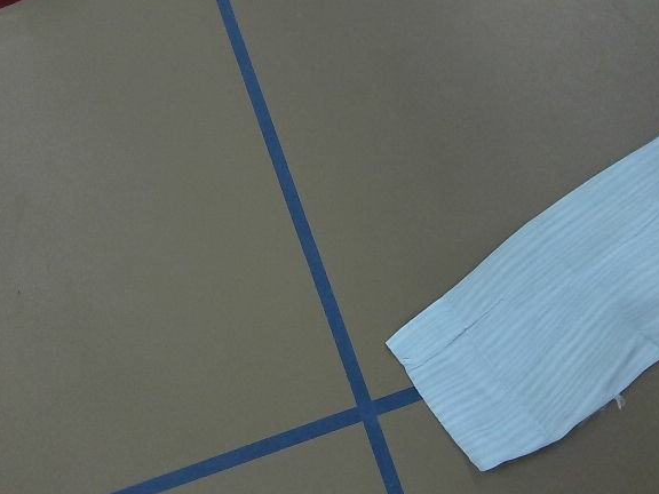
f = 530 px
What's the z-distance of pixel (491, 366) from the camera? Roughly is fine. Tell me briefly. 34 cm from the camera.
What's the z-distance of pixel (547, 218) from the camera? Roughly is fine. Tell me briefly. 36 cm from the camera.
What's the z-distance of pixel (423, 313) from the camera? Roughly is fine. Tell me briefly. 35 cm from the camera.
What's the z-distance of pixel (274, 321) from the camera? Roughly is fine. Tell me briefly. 36 cm from the camera.
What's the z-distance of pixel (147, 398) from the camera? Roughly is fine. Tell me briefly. 36 cm from the camera.
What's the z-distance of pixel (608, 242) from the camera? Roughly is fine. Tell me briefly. 36 cm from the camera.
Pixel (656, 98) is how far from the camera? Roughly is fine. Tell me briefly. Maybe 38 cm.
